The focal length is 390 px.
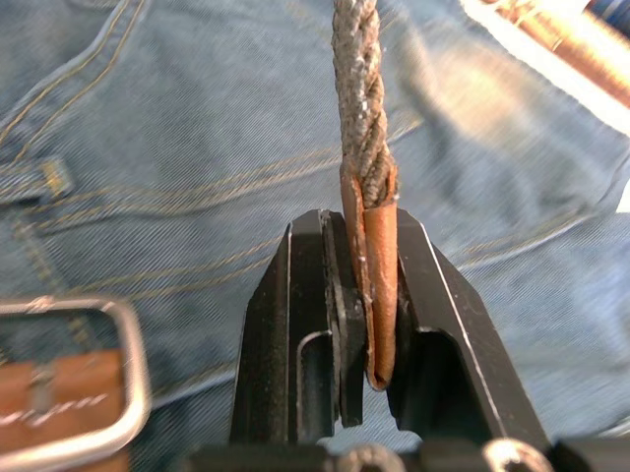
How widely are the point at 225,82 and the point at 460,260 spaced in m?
0.150

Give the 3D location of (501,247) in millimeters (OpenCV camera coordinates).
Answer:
(95, 7, 197)

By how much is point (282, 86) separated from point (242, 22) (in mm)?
61

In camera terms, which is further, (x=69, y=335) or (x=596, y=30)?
(x=596, y=30)

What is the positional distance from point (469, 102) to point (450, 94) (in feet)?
0.050

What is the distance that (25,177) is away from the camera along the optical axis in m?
0.124

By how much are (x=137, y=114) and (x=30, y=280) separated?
0.087m

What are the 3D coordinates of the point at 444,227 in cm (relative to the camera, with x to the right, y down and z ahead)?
(6.5, -0.3, 19.6)

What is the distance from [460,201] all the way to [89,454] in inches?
7.62

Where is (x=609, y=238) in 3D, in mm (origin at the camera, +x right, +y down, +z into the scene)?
(168, 3, 219)

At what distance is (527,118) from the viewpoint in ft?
0.959

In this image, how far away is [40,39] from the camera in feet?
0.522

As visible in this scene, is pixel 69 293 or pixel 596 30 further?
pixel 596 30

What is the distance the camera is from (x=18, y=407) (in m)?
0.082

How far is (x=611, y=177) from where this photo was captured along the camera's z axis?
0.273m

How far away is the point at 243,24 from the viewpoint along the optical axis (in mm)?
240

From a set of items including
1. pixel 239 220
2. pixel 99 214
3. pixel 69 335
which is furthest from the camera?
pixel 239 220

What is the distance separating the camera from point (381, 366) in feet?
0.204

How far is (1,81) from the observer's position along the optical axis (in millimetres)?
140

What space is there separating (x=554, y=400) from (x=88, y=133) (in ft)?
0.705

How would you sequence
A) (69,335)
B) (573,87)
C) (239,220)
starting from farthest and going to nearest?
(573,87) → (239,220) → (69,335)

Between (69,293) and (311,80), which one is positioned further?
(311,80)

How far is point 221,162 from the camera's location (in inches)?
6.72
